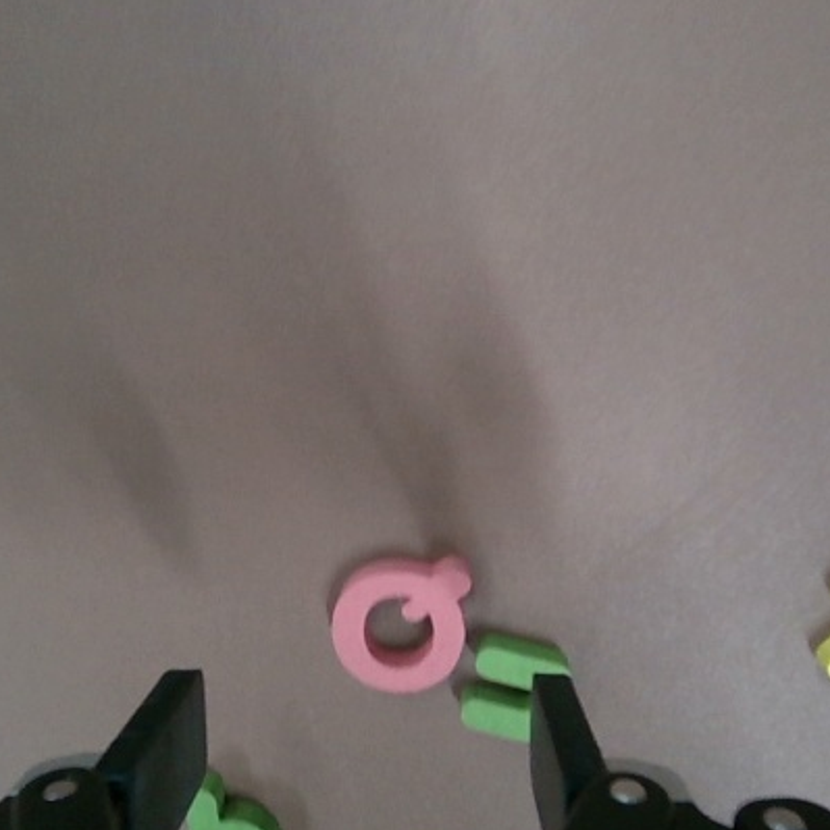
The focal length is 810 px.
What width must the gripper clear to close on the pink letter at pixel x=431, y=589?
Best guess: 3.2 centimetres.
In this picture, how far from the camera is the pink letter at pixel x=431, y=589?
It's 19.3 centimetres away.
